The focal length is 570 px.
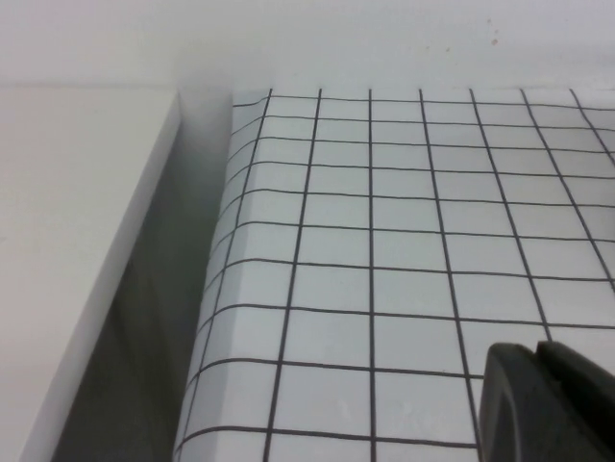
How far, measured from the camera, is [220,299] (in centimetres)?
35.7

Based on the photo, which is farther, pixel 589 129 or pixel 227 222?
pixel 589 129

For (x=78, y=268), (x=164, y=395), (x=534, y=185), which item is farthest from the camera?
(x=164, y=395)

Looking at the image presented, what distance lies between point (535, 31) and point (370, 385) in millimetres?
405

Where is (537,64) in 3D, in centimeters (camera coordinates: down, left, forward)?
(-16.4, -22.1, 56.3)

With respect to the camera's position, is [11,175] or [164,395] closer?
[11,175]

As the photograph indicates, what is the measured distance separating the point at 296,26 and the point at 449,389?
14.83 inches

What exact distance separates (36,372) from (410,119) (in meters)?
0.370

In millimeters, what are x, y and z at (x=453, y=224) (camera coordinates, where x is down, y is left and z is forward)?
(-6, -102, 406)

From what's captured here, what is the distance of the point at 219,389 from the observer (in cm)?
30.1

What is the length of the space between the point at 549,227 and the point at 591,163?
104 mm

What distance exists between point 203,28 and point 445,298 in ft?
1.161

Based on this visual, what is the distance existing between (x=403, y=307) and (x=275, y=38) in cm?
32.1

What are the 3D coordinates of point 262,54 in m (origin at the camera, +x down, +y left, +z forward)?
(-0.173, 0.045, 0.559)

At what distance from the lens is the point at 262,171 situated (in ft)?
1.510

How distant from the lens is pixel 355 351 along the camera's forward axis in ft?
1.039

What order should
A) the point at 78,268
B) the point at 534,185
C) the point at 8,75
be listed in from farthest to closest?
the point at 8,75
the point at 534,185
the point at 78,268

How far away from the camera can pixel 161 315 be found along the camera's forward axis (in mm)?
743

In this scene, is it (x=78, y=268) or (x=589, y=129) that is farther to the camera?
(x=589, y=129)

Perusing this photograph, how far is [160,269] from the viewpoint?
713 mm

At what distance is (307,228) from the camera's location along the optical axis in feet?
1.321

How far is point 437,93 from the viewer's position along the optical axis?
22.43 inches

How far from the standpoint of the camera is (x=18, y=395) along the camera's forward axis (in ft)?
0.975
